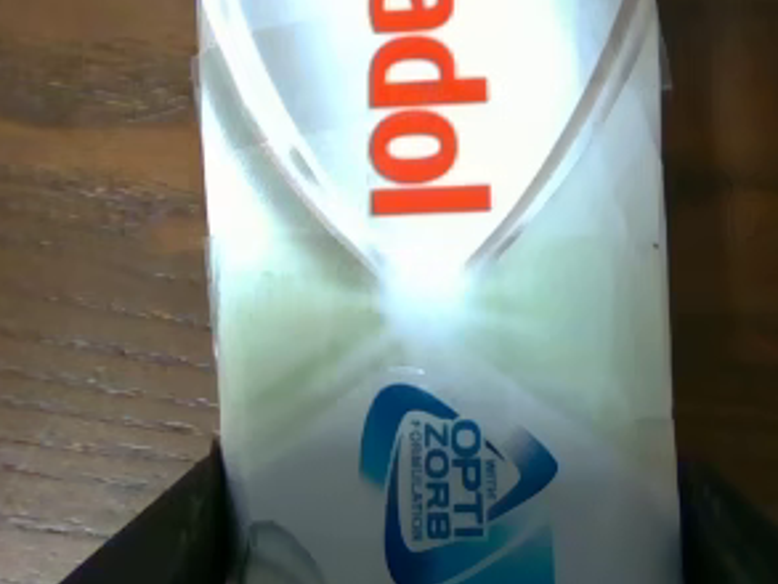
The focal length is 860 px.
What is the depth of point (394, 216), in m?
0.084
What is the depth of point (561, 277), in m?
0.083
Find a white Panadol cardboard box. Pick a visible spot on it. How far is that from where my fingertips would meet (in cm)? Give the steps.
Where the fingertips would meet: pixel (455, 530), depth ≈ 9.5 cm
White Panadol cardboard box: pixel (431, 22), depth ≈ 8.8 cm
Forward = object depth − fingertip depth = 8.8 − 9.5 = -0.7 cm
Right of the fingertips ≈ -0.2 cm
Down from the fingertips ≈ -5.4 cm
Distance = √(forward² + right² + down²) = √((-0.7)² + (-0.2)² + (-5.4)²) = 5.4 cm
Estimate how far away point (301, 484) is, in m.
0.080
